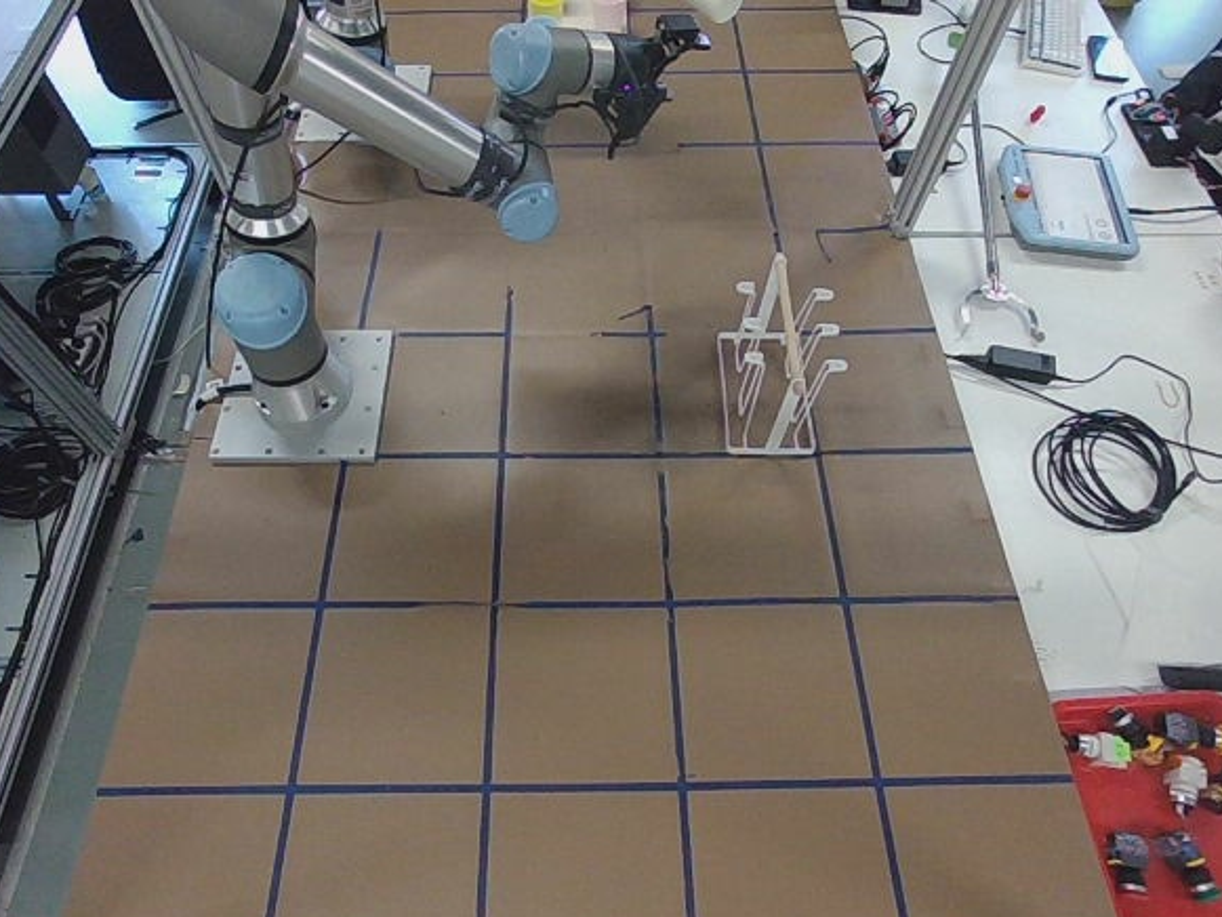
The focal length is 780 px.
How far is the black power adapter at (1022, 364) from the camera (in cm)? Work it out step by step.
True size ≈ 11.4 cm
Opposite edges: (988, 360), (1057, 367)
Apparent size = √((1057 − 988)² + (367 − 360)²) = 69 px
Distance from the camera = focal length × true size / apparent size = 780 × 11.4 / 69 = 128.9 cm
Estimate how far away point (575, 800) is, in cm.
93.6
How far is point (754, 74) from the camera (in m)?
1.64
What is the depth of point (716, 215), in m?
1.44
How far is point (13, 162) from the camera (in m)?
2.20
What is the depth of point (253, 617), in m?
1.05
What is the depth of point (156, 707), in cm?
99.6
